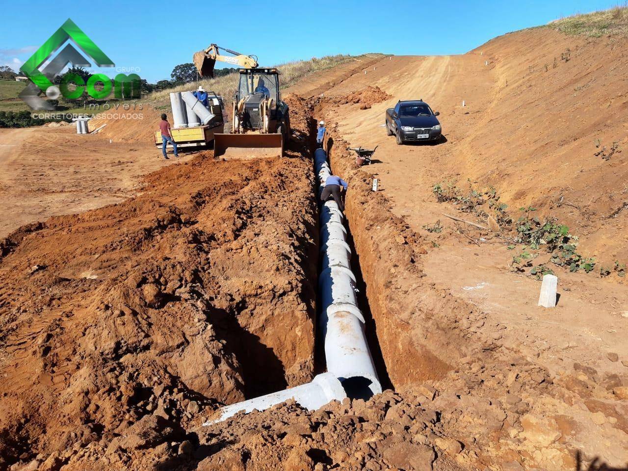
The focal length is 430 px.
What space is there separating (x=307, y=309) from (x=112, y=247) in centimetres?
347

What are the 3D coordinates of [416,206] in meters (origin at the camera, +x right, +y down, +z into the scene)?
(2.53, -0.71, 10.59)

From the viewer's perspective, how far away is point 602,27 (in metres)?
23.0

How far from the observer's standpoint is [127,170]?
49.2ft

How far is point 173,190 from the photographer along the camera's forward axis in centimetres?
1123

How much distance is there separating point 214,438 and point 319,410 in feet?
3.39

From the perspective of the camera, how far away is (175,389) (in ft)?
14.5

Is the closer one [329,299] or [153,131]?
[329,299]

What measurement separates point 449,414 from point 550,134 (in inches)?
394

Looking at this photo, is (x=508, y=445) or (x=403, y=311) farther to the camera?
(x=403, y=311)

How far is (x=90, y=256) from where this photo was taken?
683 cm

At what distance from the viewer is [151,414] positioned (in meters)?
4.06

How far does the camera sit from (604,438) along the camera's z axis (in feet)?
12.0

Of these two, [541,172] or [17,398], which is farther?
[541,172]

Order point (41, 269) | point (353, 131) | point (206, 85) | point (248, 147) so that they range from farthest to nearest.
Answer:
point (206, 85) → point (353, 131) → point (248, 147) → point (41, 269)

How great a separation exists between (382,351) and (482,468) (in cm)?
385

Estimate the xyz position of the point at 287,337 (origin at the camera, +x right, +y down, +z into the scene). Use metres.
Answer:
(-0.38, 1.44, 6.07)

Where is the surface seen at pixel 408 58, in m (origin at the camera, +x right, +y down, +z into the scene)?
(8.58, -16.10, 38.88)

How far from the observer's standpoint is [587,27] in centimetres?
2556

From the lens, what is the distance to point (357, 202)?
11047 mm

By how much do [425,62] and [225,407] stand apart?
3536 cm

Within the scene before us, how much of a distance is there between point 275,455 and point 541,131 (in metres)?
11.9

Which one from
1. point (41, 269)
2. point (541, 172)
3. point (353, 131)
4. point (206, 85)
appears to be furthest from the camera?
point (206, 85)
